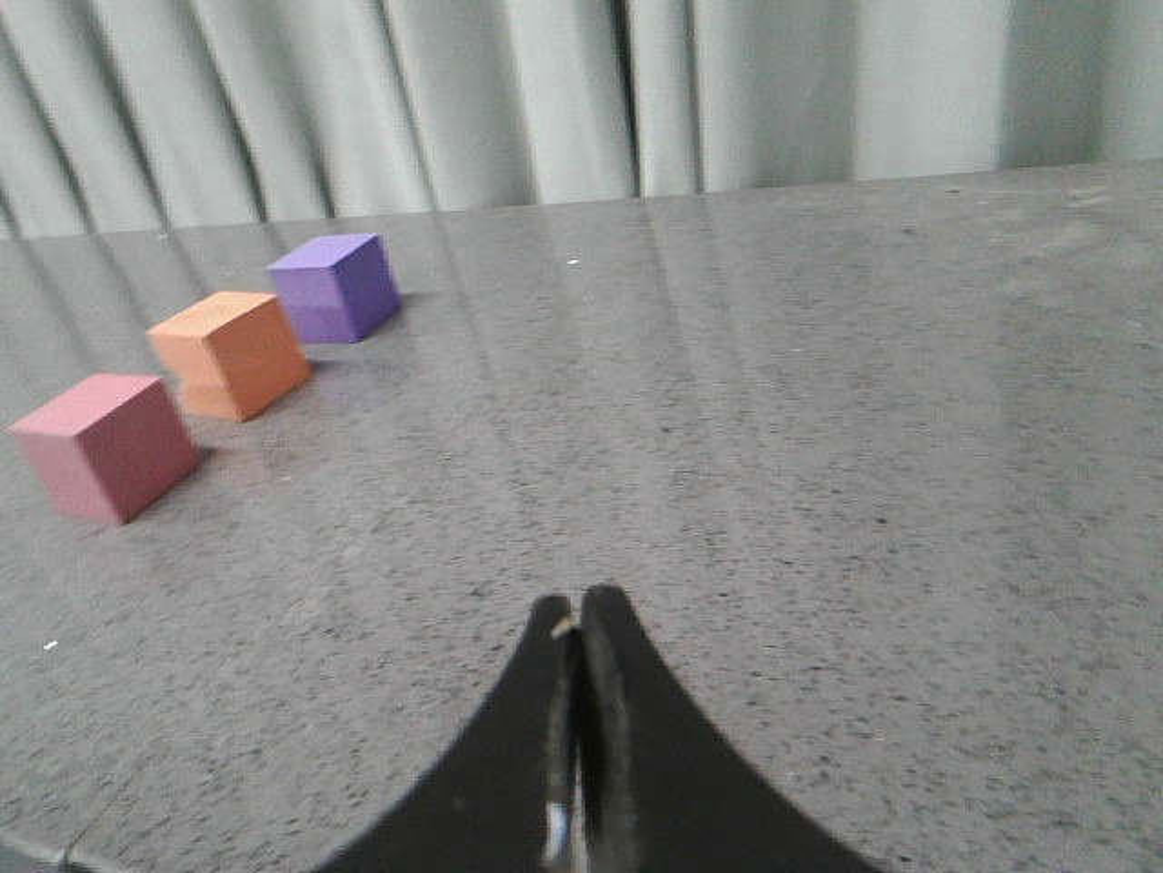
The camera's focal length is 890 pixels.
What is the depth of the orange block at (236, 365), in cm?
58.4
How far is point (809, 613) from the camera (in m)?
0.33
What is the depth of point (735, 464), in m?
0.42
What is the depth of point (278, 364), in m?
0.58
